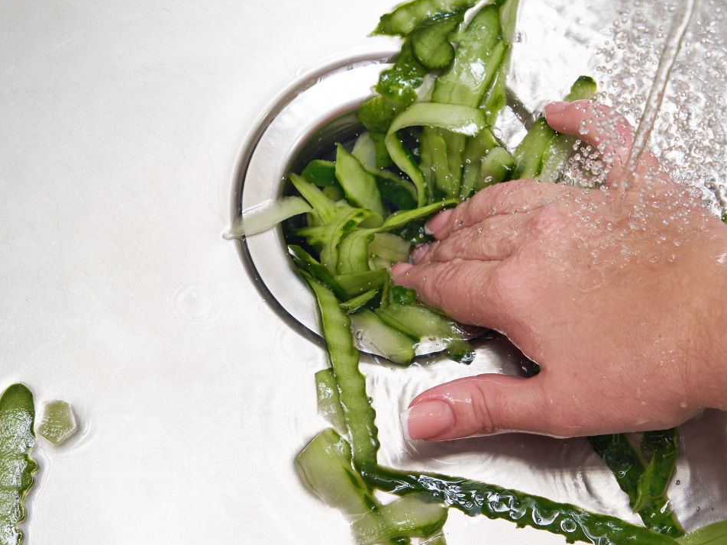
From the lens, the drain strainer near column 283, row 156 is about 43 cm away.
